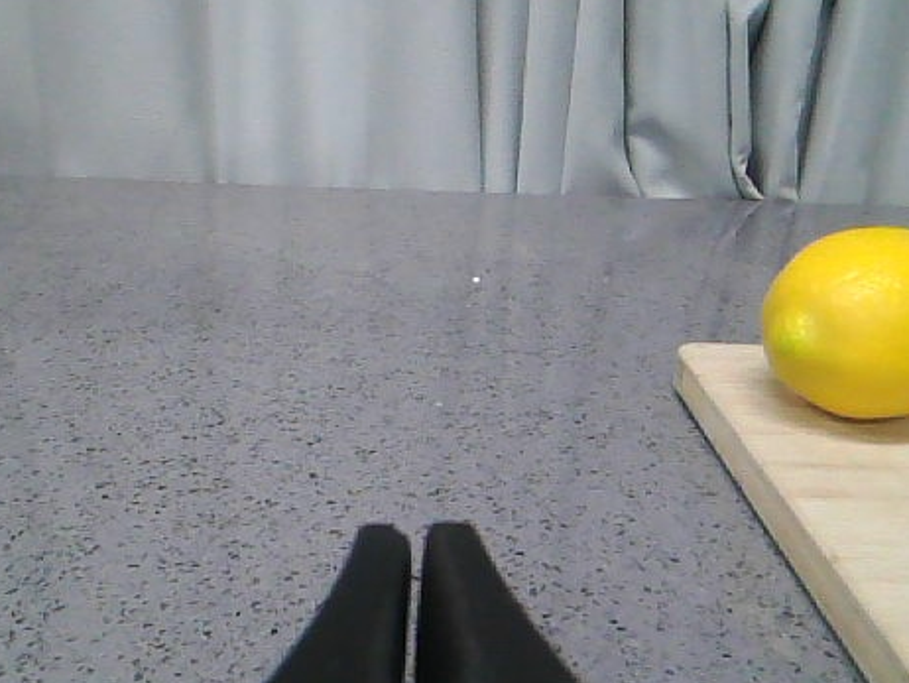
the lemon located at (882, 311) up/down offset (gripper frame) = down 0.03 m
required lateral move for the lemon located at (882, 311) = right
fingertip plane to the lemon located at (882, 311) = 0.19 m
